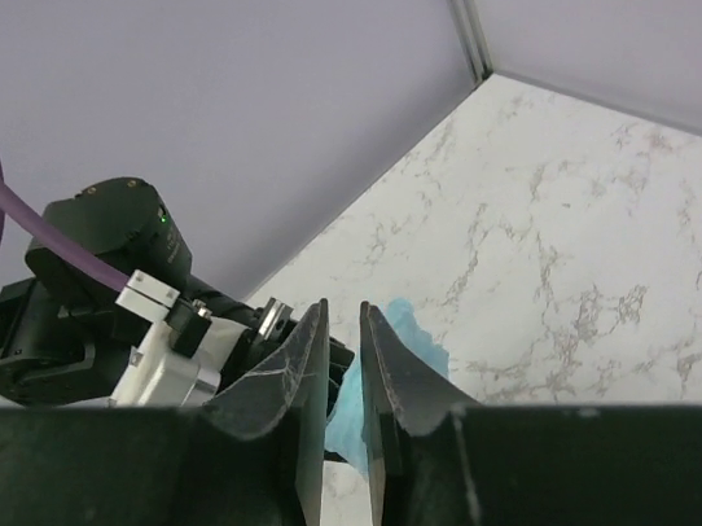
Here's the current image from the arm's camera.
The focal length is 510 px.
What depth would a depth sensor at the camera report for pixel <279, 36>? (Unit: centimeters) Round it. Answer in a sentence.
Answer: Pixel <279, 36> lies at roughly 70 cm from the camera.
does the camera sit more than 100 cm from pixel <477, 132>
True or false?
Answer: false
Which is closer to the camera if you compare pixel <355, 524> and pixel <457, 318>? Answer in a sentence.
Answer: When pixel <355, 524> and pixel <457, 318> are compared by distance to the camera, the closer is pixel <355, 524>.
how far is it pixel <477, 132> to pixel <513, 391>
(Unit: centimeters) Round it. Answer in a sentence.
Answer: The direct distance between pixel <477, 132> and pixel <513, 391> works out to 43 cm.
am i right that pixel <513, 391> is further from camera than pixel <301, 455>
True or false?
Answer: true
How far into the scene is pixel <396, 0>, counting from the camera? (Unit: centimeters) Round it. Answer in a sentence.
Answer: Looking through the camera, pixel <396, 0> is about 77 cm away.
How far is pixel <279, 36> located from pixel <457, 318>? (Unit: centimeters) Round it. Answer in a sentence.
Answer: The distance from pixel <279, 36> to pixel <457, 318> is 46 cm.
